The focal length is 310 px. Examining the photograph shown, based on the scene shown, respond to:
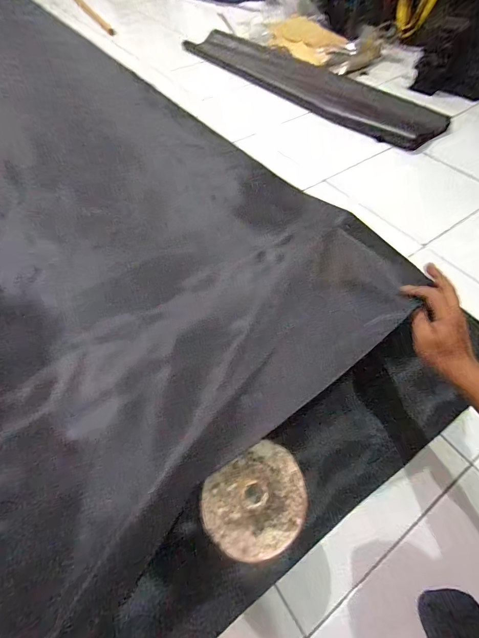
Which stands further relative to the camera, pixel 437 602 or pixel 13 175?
pixel 13 175

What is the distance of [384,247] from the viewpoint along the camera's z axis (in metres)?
0.766

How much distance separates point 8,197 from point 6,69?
1.175 meters

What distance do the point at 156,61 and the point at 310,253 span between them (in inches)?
64.89

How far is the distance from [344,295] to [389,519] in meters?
0.404

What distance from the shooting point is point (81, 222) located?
940 mm

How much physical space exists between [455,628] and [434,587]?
45 millimetres

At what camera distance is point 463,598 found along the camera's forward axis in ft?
1.500

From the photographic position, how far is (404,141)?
1106 mm

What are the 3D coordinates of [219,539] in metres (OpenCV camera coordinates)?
(-0.025, 0.280, 0.397)

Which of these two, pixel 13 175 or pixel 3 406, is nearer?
pixel 3 406

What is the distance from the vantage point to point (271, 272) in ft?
2.616

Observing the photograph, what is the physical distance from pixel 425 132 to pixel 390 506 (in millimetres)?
1173

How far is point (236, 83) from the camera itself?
147.4cm

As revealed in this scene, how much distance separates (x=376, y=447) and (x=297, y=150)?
1196 millimetres

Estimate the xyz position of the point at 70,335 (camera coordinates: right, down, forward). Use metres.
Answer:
(-0.450, 0.044, 0.833)

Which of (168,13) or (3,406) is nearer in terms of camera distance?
(3,406)

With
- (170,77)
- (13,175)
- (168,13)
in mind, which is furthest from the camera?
(168,13)

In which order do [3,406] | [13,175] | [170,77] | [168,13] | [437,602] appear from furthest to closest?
[168,13] → [170,77] → [13,175] → [3,406] → [437,602]

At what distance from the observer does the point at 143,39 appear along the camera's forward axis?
1778 mm

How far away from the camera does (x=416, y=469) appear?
1.866 ft

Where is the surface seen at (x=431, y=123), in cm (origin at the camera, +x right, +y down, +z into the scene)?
(68.3, -69.4, 110.8)

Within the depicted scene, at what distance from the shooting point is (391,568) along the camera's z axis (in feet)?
1.620
